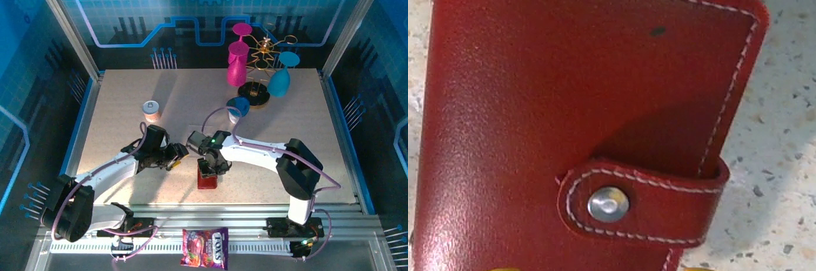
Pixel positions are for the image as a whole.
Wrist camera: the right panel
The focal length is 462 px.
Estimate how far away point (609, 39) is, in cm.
9.8
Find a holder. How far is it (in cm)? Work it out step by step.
Pixel: (570, 106)
Opposite edges: (424, 108), (725, 184)
Size in pixels = √((725 − 424)² + (184 − 108)²) = 310 px
Actual size ≈ 7.5 cm
Depth = focal length × actual size / size in pixels = 462 × 7.5 / 310 = 11.2 cm
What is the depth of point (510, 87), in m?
0.102
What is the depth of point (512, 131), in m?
0.107
